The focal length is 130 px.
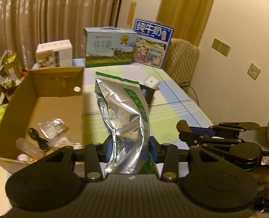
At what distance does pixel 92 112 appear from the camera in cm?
43.7

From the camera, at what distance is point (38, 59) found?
44.1 centimetres

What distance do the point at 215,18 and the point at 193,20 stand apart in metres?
0.220

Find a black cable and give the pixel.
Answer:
(38,139)

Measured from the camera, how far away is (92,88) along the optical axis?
0.526 m

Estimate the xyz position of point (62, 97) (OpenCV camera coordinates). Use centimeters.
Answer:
(-27.6, -4.3, 44.6)

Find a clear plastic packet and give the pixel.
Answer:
(52, 129)

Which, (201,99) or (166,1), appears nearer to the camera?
(166,1)

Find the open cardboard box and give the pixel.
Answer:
(17, 108)

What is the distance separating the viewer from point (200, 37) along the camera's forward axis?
0.914m

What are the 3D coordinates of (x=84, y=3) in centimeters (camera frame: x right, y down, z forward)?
(-54.5, -116.1, 98.9)

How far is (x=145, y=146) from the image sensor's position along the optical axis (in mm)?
130

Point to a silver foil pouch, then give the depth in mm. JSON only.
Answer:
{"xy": [125, 116], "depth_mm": 144}

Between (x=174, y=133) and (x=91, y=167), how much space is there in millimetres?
415

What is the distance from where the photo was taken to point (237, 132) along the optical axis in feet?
0.518

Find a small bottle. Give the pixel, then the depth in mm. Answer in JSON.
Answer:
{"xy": [29, 148], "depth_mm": 244}

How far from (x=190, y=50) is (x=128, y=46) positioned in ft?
1.914

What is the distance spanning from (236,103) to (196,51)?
0.550 meters

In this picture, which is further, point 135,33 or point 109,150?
point 135,33

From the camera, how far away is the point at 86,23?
1.172 m

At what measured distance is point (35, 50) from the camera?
110.1 centimetres

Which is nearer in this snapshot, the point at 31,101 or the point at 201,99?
the point at 31,101
